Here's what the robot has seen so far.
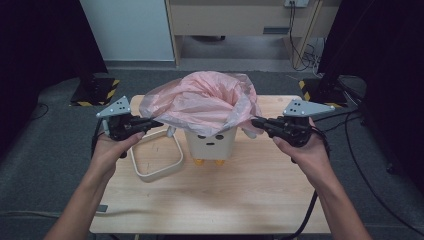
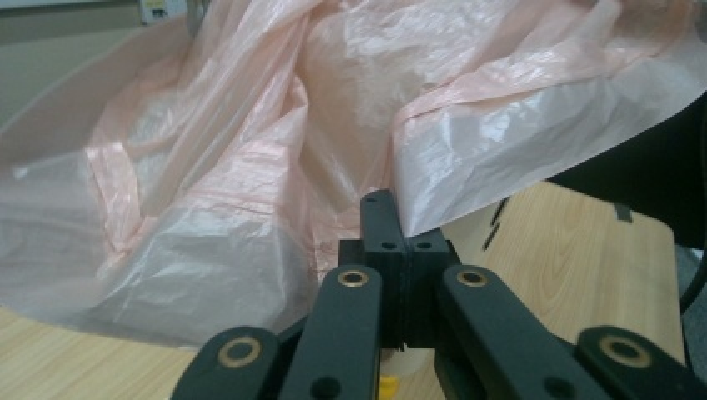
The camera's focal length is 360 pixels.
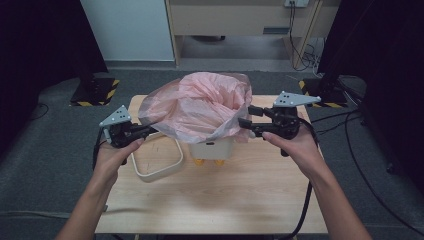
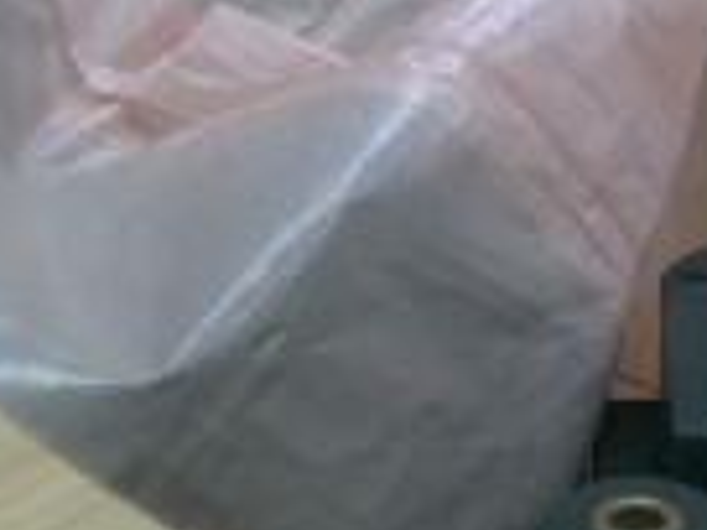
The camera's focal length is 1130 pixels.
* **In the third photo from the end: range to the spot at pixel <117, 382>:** 316 millimeters
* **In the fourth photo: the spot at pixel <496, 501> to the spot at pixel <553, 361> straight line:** 13 millimeters
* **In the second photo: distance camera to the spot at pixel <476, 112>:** 96 millimeters
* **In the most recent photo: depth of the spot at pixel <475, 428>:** 95 millimeters
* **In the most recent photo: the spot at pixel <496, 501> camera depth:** 96 millimeters
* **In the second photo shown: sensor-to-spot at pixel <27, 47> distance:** 1082 millimeters
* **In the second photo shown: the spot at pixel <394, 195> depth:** 104 millimeters
